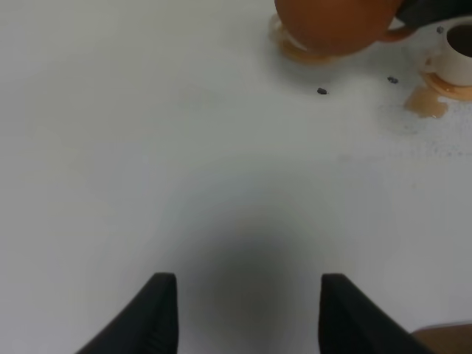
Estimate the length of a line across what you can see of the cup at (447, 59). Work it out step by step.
Real size ≈ 4.9 cm
Opposite edges: (447, 28), (447, 82)
Size in pixels = 82 - 28 = 54 px
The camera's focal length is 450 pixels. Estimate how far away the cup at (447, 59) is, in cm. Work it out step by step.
Depth = focal length · real size / size in pixels = 450 · 4.9 / 54 = 40.8 cm
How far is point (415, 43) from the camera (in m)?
0.469
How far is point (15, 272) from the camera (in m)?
0.346
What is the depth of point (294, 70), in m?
0.453
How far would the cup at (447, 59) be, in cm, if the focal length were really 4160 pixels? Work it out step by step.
Depth = focal length · real size / size in pixels = 4160 · 4.9 / 54 = 377.5 cm
